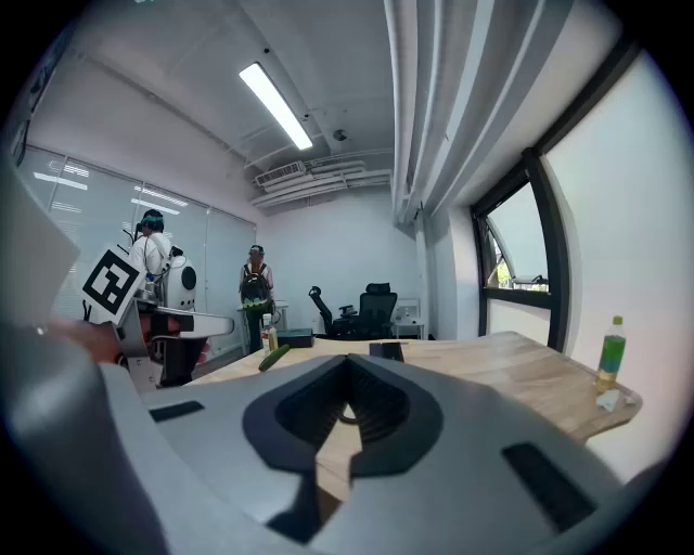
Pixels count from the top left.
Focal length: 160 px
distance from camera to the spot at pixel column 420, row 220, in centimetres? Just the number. 206.1
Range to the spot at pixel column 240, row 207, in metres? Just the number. 2.619
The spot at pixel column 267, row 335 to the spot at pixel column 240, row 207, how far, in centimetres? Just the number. 294.2
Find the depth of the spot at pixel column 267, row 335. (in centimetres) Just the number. 69.3
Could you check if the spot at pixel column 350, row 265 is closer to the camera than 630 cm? Yes.
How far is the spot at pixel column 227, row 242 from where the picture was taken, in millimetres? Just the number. 2392
